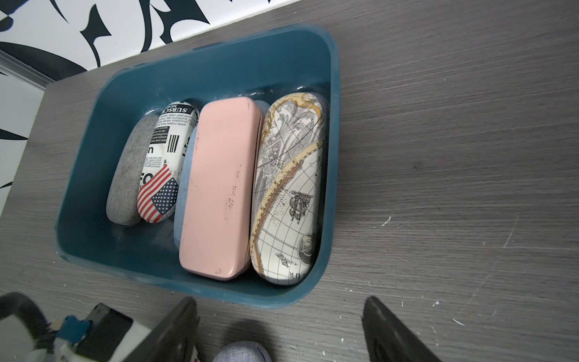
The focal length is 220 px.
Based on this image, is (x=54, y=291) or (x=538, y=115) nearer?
(x=538, y=115)

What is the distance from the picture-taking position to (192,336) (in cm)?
8.7

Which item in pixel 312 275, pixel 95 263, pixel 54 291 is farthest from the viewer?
pixel 54 291

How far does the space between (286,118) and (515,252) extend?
215 mm

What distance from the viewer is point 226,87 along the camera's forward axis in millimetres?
299

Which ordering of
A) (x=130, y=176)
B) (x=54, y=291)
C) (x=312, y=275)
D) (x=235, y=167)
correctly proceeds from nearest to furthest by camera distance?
(x=312, y=275)
(x=235, y=167)
(x=130, y=176)
(x=54, y=291)

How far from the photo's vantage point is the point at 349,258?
0.714 ft

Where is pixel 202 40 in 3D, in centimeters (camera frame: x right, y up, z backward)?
(-15.9, 23.7, -39.0)

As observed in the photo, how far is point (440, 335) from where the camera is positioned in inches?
7.09

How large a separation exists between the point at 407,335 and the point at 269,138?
164mm

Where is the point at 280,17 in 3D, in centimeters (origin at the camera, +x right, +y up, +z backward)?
(-1.5, 24.1, -34.5)

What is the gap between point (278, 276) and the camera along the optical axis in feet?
0.57

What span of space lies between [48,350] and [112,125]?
273 millimetres

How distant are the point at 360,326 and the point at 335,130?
16.8cm

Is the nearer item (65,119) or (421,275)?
(421,275)

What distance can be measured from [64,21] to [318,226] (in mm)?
624

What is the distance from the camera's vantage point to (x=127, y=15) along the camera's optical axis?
0.40m

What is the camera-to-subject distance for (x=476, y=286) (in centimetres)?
18.1

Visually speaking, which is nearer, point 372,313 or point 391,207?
point 372,313

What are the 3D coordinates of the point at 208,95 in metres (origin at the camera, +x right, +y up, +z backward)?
(-0.120, 0.118, -0.317)

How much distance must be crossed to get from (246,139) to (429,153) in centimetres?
18.2

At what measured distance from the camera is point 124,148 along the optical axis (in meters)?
0.32

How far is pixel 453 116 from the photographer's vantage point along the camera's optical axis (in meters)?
0.22
